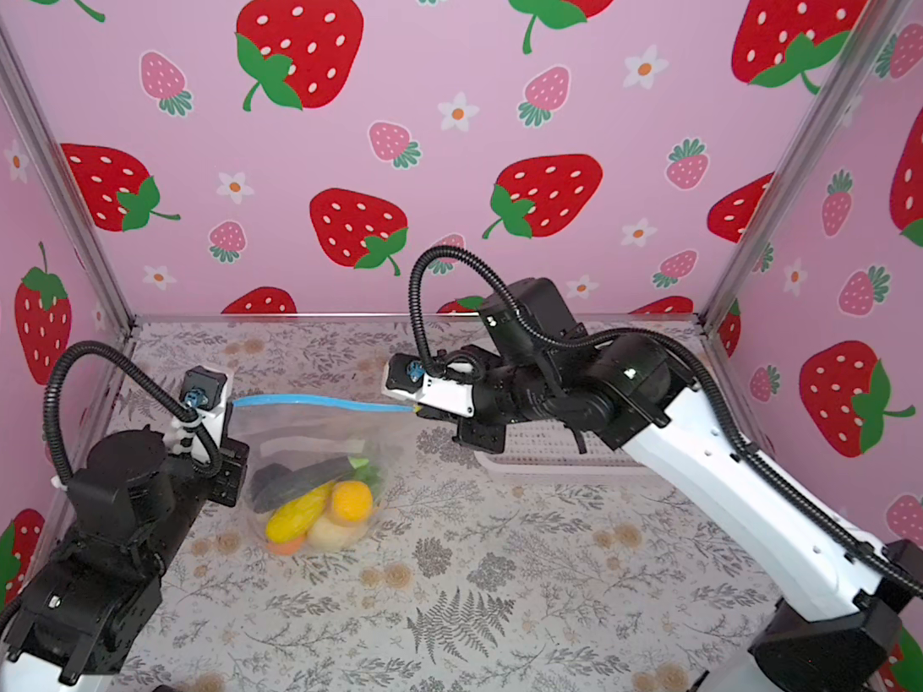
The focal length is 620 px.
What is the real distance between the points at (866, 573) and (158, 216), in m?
1.077
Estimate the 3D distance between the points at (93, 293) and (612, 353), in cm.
102.6
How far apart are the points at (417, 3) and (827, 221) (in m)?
0.703
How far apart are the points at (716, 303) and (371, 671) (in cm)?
96.4
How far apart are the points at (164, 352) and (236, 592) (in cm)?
51.1
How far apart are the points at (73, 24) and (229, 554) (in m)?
0.783
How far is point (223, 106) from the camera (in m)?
0.946
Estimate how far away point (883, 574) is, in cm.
41.5
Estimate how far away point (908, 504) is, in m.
0.804
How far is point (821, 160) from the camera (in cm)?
97.4
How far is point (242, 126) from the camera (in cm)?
95.6
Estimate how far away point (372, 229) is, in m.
1.122
